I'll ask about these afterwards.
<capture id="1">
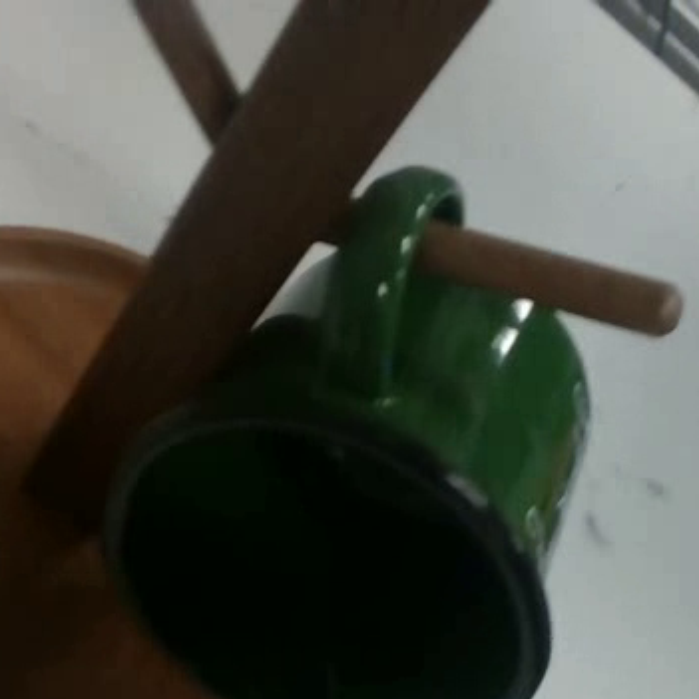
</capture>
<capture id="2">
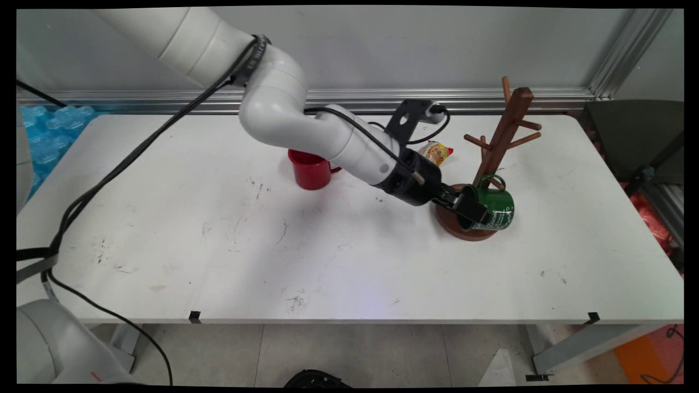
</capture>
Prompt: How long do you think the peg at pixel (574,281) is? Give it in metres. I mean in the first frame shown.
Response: approx. 0.046 m

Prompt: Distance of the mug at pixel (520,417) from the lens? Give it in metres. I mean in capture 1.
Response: approx. 0.234 m

